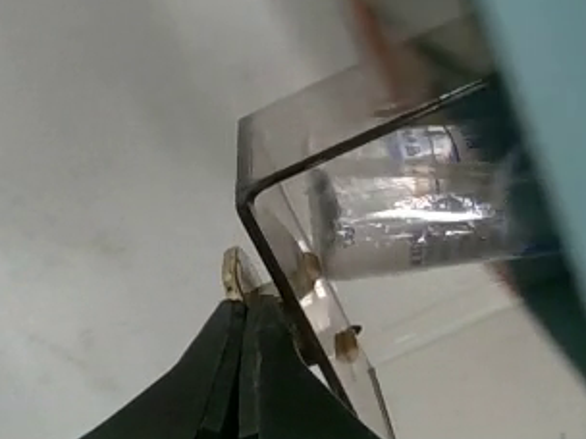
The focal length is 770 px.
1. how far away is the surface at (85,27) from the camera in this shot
Approximately 24.6 cm
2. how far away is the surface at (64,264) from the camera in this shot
Approximately 27.3 cm
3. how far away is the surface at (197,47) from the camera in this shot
Approximately 25.1 cm
